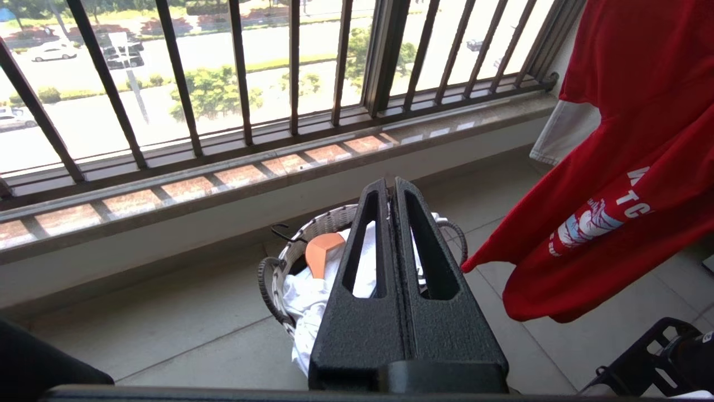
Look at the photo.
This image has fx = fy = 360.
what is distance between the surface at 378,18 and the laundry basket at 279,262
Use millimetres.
The distance is about 667 millimetres.
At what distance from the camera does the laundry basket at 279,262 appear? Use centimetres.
The laundry basket at 279,262 sits about 73.7 centimetres away.
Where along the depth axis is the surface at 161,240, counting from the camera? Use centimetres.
Maybe 93.0 centimetres.
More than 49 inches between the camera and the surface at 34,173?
Nope.
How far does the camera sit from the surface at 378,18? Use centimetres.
I'd say 93.4 centimetres.
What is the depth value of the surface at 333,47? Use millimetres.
Around 910 millimetres.
